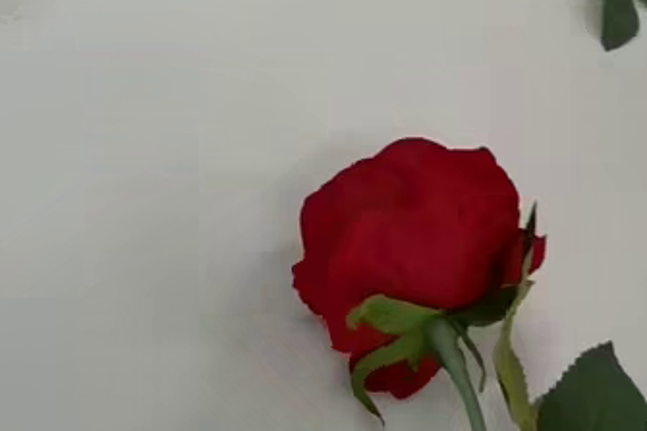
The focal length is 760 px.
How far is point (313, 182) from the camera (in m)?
0.320
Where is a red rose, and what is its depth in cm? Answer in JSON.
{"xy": [425, 223], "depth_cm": 24.2}
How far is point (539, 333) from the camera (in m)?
0.328
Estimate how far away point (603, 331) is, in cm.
34.5
